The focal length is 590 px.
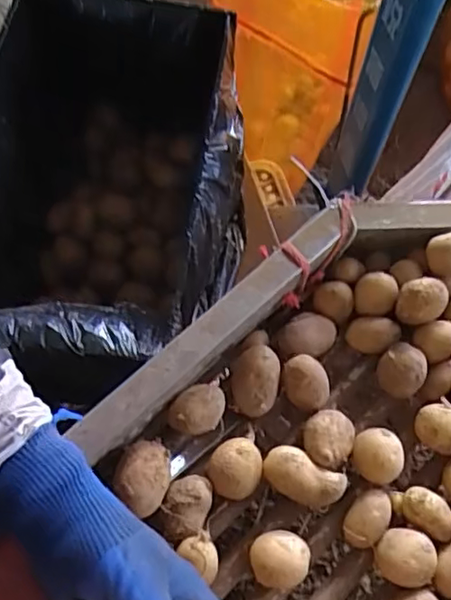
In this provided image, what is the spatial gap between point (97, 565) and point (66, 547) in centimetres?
2.3

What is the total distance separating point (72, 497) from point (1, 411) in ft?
0.212

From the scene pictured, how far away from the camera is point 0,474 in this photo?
0.334 meters

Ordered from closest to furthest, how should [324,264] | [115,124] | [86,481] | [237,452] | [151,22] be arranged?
[86,481] < [237,452] < [324,264] < [151,22] < [115,124]

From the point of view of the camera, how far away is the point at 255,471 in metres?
0.418

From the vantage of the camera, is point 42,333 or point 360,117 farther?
point 360,117

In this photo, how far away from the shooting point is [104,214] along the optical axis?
78.1 cm

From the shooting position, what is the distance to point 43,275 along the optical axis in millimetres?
806

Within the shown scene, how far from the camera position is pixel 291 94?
127.9cm

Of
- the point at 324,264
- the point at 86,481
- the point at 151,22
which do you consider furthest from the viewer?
the point at 151,22

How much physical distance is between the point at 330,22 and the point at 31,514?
794mm

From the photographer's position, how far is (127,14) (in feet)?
2.290

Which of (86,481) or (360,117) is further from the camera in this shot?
(360,117)

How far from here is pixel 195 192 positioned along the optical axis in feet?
1.896

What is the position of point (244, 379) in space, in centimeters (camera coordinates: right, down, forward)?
(1.5, 6.1, 44.7)

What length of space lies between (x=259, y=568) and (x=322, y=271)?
9.10 inches

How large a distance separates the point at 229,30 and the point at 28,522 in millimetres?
549

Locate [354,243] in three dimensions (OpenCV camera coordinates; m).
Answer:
(0.107, -0.047, 0.490)

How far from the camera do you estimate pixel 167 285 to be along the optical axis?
30.14 inches

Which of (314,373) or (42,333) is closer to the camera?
(314,373)

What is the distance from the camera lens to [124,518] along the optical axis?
13.46 inches

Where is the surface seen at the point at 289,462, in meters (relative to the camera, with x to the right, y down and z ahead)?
(0.045, 0.115, 0.415)

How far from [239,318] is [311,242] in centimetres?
9.0
